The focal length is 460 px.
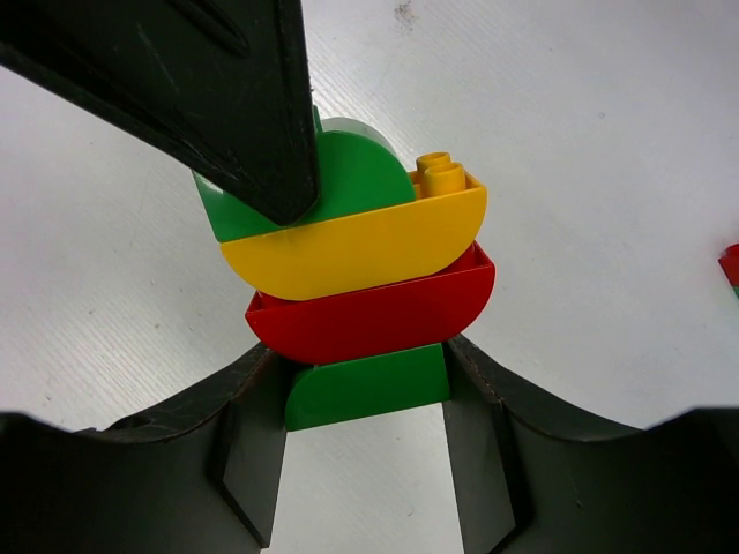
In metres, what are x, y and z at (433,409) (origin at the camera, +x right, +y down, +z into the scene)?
(0.040, 0.079, 0.266)

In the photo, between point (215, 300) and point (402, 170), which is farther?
point (215, 300)

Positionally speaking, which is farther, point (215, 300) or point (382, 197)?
point (215, 300)

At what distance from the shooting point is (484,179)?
28.0 centimetres

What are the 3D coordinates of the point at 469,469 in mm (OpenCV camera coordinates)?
(24, 44, 103)

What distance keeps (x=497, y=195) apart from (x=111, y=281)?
0.24 metres

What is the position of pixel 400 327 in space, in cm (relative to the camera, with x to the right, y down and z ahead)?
(0.9, 1.3, 11.5)

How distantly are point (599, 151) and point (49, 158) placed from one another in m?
0.34

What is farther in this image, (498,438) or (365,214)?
(365,214)

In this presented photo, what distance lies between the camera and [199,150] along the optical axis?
87 millimetres

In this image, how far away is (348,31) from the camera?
0.28 meters

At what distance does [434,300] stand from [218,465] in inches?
2.39

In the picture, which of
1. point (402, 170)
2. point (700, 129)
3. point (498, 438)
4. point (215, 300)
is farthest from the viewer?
point (700, 129)

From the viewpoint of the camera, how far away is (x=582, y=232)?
279 mm

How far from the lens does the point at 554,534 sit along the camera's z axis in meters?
0.06

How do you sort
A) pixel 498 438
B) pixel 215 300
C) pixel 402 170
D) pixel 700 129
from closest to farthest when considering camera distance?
pixel 498 438 → pixel 402 170 → pixel 215 300 → pixel 700 129

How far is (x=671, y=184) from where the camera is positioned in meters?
0.28

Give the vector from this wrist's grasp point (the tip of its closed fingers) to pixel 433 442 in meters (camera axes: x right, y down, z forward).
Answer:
(0.040, 0.077, 0.116)

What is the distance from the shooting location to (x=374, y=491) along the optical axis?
0.26 metres

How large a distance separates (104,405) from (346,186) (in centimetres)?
23.6

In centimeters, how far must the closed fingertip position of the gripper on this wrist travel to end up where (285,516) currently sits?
16.6

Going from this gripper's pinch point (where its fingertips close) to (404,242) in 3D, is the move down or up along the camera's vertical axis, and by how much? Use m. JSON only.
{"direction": "up", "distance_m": 0.028}

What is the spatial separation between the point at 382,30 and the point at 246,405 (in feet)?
0.87

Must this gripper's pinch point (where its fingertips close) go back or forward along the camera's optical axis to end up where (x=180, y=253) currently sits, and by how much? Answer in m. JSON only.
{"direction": "forward", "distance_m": 0.119}

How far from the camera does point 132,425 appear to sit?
73 millimetres

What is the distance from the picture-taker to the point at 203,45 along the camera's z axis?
0.246 feet

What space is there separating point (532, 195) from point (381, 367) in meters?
0.20
